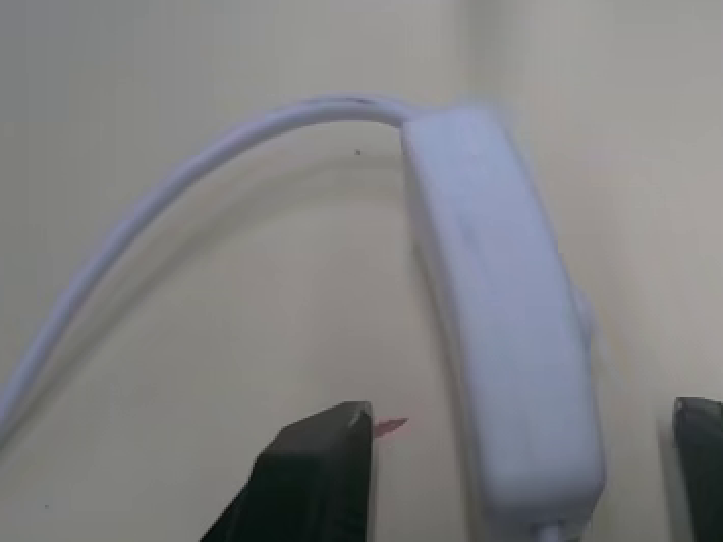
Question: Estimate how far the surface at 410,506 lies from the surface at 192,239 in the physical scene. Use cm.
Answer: 6.3 centimetres

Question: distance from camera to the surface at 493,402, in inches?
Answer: 3.4 inches

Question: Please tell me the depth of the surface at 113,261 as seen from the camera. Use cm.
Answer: 14.4 centimetres

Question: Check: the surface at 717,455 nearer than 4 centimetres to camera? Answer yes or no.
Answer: no

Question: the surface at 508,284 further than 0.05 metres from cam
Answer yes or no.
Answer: yes

